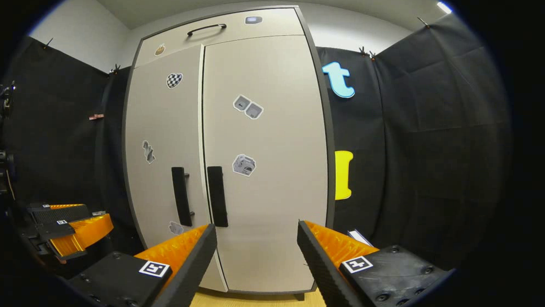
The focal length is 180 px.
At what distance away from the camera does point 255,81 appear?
327 millimetres

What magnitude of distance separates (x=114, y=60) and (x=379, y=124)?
1894 millimetres

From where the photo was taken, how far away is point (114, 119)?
24.68 inches

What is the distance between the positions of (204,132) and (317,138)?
0.718 feet

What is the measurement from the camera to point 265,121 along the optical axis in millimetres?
326

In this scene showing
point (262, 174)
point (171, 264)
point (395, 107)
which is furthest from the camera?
point (395, 107)

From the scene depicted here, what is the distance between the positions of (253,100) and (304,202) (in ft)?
0.808

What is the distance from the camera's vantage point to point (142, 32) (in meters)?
0.776

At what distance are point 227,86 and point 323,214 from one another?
0.355 meters

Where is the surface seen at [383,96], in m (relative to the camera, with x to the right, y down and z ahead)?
(0.710, -0.391, 0.896)

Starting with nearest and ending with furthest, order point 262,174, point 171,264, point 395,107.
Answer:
1. point 171,264
2. point 262,174
3. point 395,107

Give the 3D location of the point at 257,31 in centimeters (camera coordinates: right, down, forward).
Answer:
(-2.7, -34.6, 33.9)

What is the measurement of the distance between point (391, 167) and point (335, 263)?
3.375 ft

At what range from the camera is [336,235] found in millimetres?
112

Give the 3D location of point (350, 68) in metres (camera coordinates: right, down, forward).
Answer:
(0.514, -0.597, 0.923)

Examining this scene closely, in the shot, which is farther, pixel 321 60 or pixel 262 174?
pixel 321 60

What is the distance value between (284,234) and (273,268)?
0.392ft

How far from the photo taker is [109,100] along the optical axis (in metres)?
0.607

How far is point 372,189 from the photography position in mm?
905

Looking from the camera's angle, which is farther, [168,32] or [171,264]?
[168,32]

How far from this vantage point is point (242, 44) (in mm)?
330

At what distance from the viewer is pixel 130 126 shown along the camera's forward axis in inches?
12.39

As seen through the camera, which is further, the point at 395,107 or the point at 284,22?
the point at 395,107
